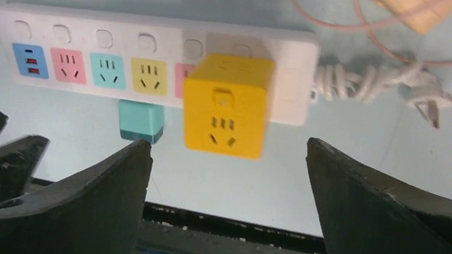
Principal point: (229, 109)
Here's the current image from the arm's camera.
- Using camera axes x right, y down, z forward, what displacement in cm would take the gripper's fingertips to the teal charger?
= (-8.7, -1.1, 16.3)
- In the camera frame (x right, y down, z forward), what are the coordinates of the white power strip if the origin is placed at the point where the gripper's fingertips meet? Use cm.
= (-14.0, -7.2, 14.0)
